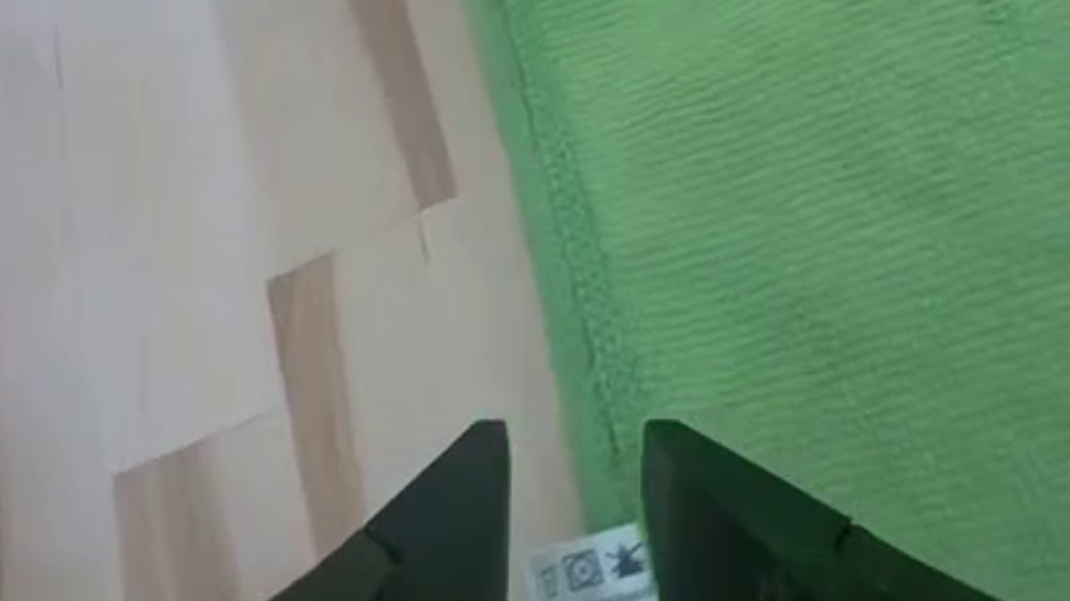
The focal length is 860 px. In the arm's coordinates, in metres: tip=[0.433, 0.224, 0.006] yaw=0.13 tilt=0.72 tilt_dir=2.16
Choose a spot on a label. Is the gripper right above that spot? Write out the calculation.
Label: pixel (589, 589)
Going straight down, the gripper lands at: (624, 464)
Gap right in the image ≈ -0.006 m
Gap up in the image ≈ -0.018 m
Image right, in the arm's axes = (cos(yaw), sin(yaw)) = (cos(0.13), sin(0.13)) = (0.992, 0.130)
Image up, in the arm's axes = (-sin(yaw), cos(yaw)) = (-0.130, 0.992)
Move = gap right * image right + gap up * image up = -0.006 * (0.992, 0.130) + (-0.018) * (-0.130, 0.992) = (-0.004, -0.019) m
Target = tip + move = (0.433, 0.224) + (-0.004, -0.019) = (0.429, 0.205) m
Length of the move = sqrt((-0.004)^2 + (-0.019)^2) = 0.019 m
Lined up (within 0.02 m)? 0.019 < 0.02, so yes
